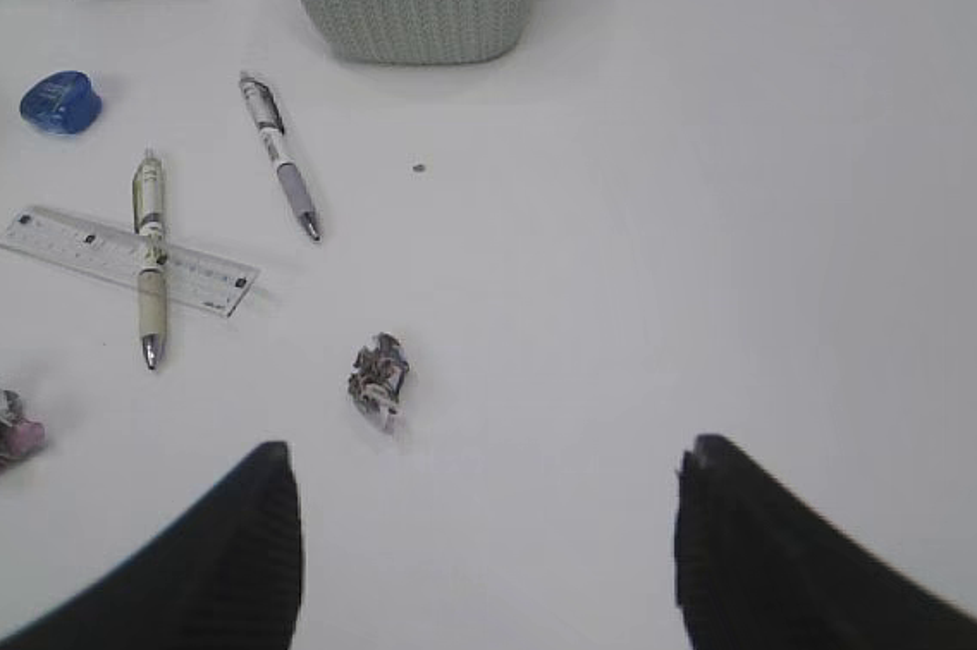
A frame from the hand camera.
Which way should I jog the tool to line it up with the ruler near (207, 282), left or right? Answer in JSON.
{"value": "left"}
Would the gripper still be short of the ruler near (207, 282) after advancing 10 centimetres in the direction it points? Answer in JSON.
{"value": true}
